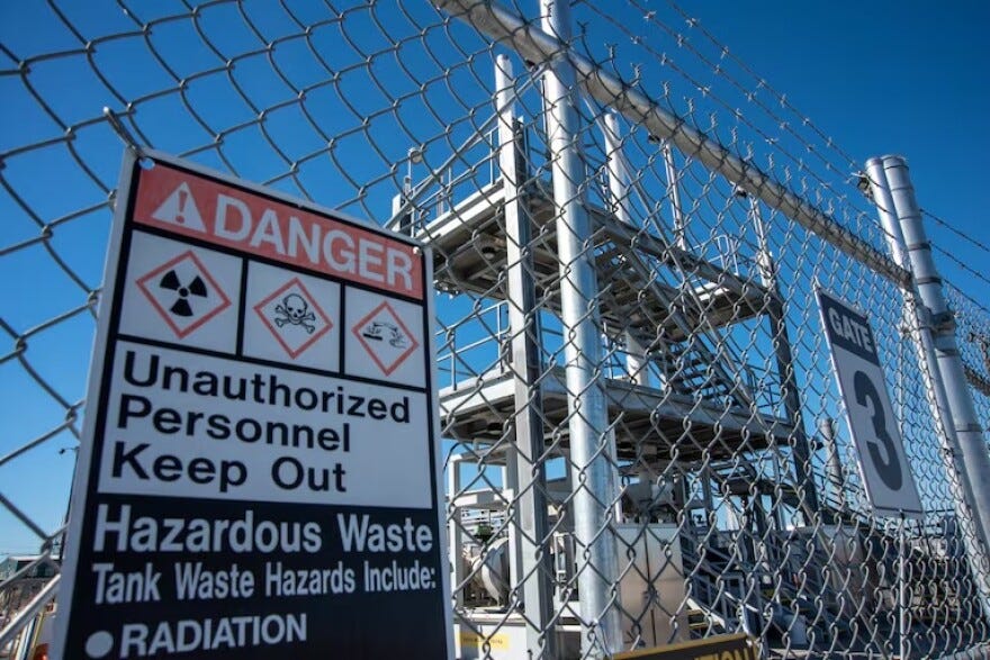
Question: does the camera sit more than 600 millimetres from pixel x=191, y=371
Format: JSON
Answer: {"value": true}

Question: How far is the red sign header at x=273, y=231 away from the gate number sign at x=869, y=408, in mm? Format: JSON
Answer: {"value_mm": 1694}

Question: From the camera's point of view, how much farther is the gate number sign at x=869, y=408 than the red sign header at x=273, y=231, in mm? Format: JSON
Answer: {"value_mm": 1009}

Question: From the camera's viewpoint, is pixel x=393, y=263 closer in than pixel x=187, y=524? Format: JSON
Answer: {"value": false}

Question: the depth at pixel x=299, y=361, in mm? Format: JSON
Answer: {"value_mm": 1134}

